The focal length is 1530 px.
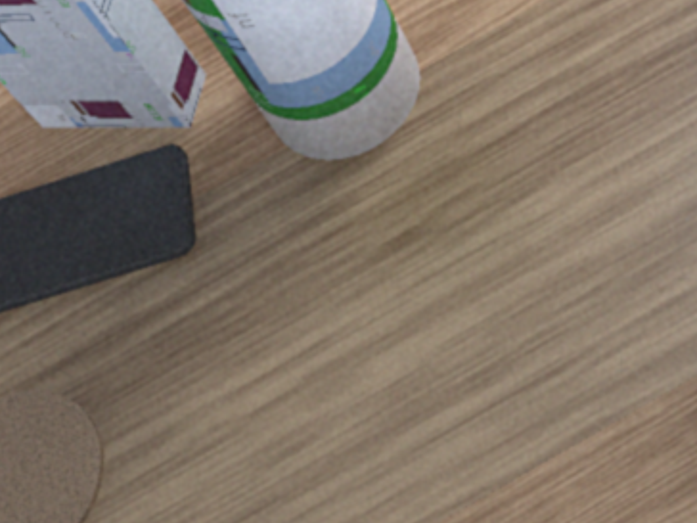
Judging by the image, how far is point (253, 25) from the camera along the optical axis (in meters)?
0.727

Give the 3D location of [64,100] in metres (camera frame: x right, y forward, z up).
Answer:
(-0.160, 0.875, 0.091)

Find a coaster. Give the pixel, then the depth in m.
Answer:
(16, 483), 0.798 m

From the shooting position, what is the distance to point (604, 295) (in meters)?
0.739

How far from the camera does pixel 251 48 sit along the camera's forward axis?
0.745m

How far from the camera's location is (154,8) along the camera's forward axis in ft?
2.727

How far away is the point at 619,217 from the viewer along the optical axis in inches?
29.74

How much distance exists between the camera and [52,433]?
80.4 cm

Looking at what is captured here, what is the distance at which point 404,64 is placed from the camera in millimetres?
812

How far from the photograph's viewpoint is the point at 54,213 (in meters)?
0.867
